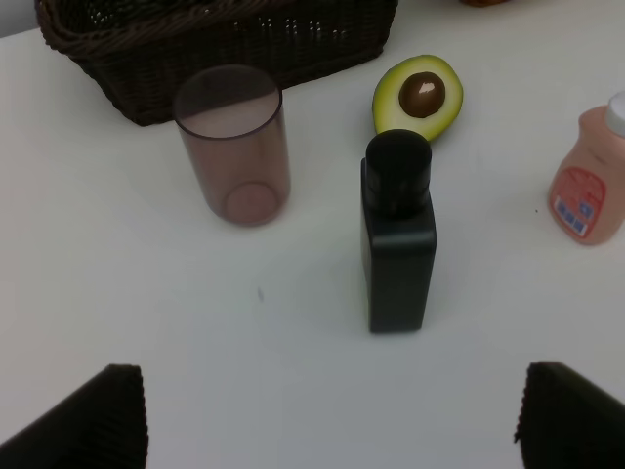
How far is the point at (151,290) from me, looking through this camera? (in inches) 15.9 in.
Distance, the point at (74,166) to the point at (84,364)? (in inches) 6.9 in.
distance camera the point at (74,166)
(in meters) 0.473 m.
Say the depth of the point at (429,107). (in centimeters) 44.9 cm.
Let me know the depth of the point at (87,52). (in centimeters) 40.6 cm.
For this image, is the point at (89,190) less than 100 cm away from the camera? Yes.
